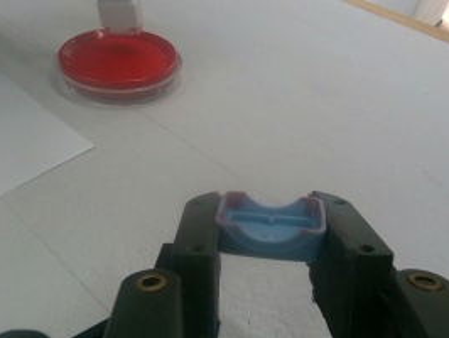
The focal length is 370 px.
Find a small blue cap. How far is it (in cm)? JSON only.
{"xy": [269, 225], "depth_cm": 8.0}
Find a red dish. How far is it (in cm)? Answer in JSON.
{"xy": [119, 59], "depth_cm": 23.8}
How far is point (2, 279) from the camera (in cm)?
14.1
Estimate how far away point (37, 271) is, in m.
0.145
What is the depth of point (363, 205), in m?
0.191
